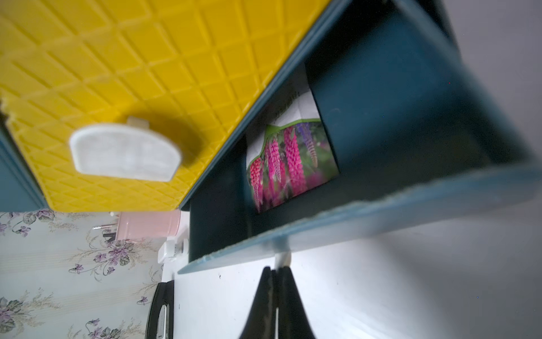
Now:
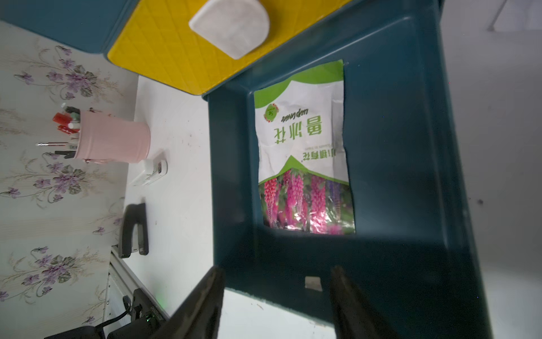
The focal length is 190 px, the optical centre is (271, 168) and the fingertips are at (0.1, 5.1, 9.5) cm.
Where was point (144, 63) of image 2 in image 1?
[91, 203]
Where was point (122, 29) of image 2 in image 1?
[39, 187]
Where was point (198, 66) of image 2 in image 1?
[147, 191]
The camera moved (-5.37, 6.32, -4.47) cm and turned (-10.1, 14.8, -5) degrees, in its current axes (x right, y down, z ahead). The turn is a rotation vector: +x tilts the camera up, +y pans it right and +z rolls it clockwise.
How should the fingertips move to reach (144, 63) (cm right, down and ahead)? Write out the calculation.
Same point in image 1: (91, 203)
Lens distortion: small
Without the rotation = (91, 203) rotated by (10.1, -14.8, 5) degrees = (-34, 152)
Shift in x = -34 - 144 = -178 px
Pixels from centre = -34 - 271 = -305 px
Depth = (focal length × move right - pixels from centre × move ahead) / shift = (190 × (-5.37) - (-305) × (-4.47)) / (-178) = (-1020.3 - 1363.35) / (-178) = -2383.65 / (-178) = 13.4 cm
Right of the camera ≈ -9.0 cm
Down from the camera ≈ -6.9 cm
Offset = (right, down, depth) - fingertips = (-9.0, -6.9, 13.4) - (0.1, 5.1, 9.5) = (-9.1, -12.0, 3.9) cm
If I closed now, would that point be between the fingertips? no
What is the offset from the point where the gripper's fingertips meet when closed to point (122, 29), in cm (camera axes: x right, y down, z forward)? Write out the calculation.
Same point in image 1: (39, 187)
Lens distortion: small
Without the rotation = (39, 187) rotated by (10.1, -14.8, 5) degrees = (-149, 120)
Shift in x = -149 - 122 = -271 px
Pixels from centre = -149 - 271 = -420 px
Depth = (focal length × move right - pixels from centre × move ahead) / shift = (190 × (-5.37) - (-420) × (-4.47)) / (-271) = (-1020.3 - 1877.4) / (-271) = -2897.7 / (-271) = 10.7 cm
Right of the camera ≈ -8.5 cm
Down from the camera ≈ -7.3 cm
Offset = (right, down, depth) - fingertips = (-8.5, -7.3, 10.7) - (0.1, 5.1, 9.5) = (-8.6, -12.4, 1.2) cm
If I closed now, would that point be between the fingertips? no
